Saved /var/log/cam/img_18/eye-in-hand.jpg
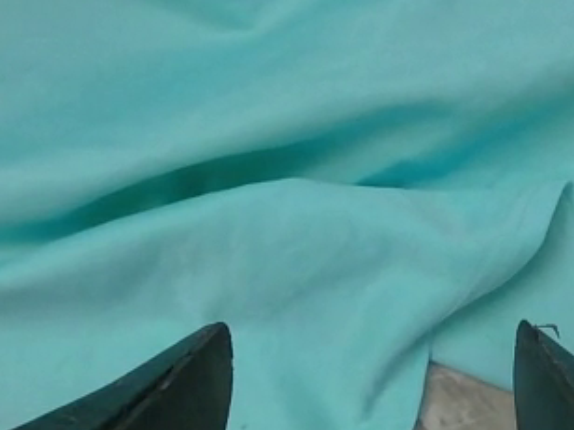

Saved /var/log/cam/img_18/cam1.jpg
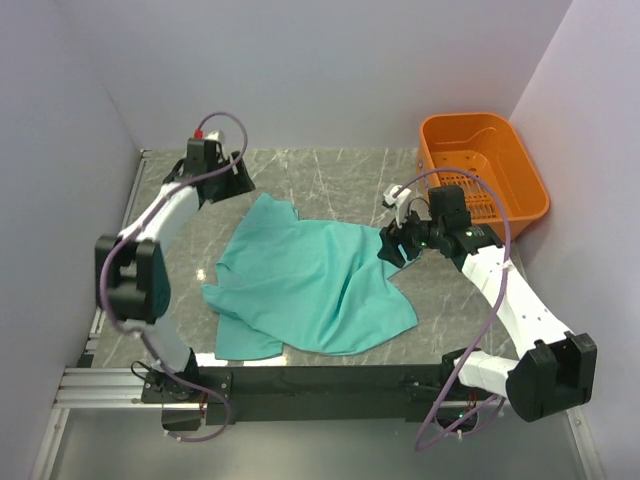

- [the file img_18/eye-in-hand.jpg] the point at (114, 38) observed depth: 34 cm
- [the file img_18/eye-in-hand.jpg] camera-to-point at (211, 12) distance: 33 cm
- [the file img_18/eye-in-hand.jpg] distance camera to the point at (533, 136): 30 cm
